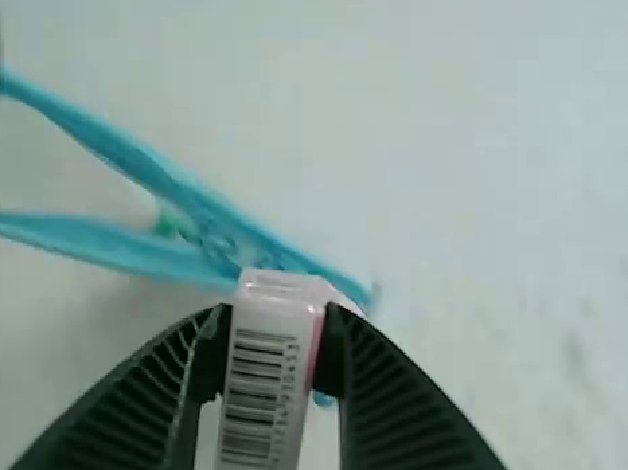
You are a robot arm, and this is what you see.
Guess how far the barcode label at [260, 402] is from the lens. A rough figure will do.
13cm
Camera-to-point [564, 412] range? A rough figure will do.
31cm
distance camera point [365, 86]
A rough figure will do.
38cm
Determine the distance from point [365, 86] to the barcode label at [260, 402]. A rough figure will do.
29cm
Estimate how far from the lens point [496, 24] is. A rough figure will do.
38cm
How much distance separates the camera from point [343, 2]? A rough figure will do.
40cm
